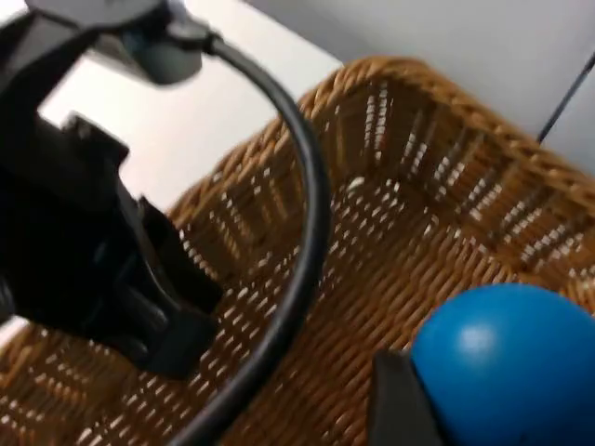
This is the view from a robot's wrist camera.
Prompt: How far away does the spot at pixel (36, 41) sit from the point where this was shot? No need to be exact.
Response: 5 inches

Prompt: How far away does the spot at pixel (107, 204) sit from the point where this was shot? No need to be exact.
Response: 6 inches

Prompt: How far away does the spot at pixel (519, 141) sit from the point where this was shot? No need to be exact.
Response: 12 inches

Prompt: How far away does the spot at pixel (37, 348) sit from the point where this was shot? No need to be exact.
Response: 11 inches

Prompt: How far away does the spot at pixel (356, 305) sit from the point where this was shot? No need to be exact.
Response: 15 inches

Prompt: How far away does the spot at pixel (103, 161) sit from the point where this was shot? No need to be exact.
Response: 6 inches

